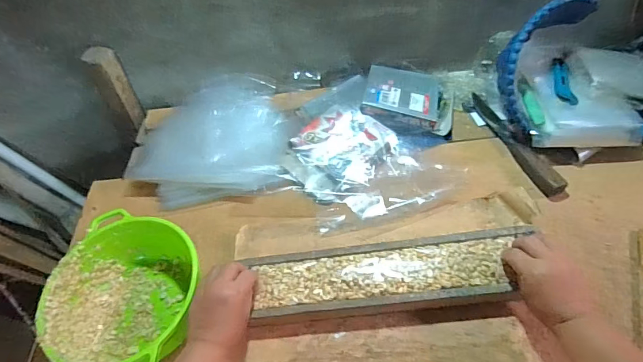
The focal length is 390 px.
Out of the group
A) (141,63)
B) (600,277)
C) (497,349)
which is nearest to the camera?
(497,349)

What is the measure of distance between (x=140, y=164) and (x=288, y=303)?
0.454 meters

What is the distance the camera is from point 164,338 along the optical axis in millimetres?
481

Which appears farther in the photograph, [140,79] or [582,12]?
[140,79]

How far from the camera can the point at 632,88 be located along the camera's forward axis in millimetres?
669

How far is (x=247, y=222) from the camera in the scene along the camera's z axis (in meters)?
0.656

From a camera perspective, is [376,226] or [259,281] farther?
[376,226]

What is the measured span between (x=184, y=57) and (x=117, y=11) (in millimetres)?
138

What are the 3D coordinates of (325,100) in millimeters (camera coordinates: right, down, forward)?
(8, -155, 753)

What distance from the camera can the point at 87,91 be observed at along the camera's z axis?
0.854m

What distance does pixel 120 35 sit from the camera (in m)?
0.730

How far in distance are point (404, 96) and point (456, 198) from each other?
0.733 ft

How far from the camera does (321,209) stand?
2.098 feet

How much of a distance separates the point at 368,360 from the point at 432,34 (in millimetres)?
554

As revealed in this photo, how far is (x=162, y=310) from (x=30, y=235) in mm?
875

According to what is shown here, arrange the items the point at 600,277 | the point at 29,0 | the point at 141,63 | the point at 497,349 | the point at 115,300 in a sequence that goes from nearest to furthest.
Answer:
the point at 497,349 → the point at 600,277 → the point at 115,300 → the point at 29,0 → the point at 141,63

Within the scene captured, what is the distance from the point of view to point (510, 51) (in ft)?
2.332

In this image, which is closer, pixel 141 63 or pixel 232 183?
pixel 232 183

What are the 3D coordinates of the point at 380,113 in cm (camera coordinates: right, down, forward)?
(10.6, -12.2, 70.7)

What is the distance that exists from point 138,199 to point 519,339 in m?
0.650

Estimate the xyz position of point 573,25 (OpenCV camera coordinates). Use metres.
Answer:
(0.433, -0.267, 0.674)

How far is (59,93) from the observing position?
2.819 ft

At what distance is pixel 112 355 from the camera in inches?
21.76
